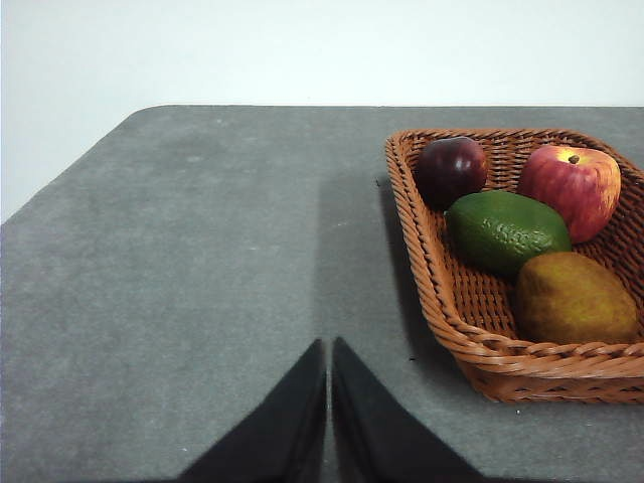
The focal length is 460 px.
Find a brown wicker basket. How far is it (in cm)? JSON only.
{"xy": [464, 299], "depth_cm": 30.4}
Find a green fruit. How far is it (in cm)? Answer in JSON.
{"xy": [499, 228], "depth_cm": 30.2}
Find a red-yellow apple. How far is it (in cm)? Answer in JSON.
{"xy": [576, 180], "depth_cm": 32.4}
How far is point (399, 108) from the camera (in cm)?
70.2
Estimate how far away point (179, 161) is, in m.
0.52
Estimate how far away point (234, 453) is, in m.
0.07
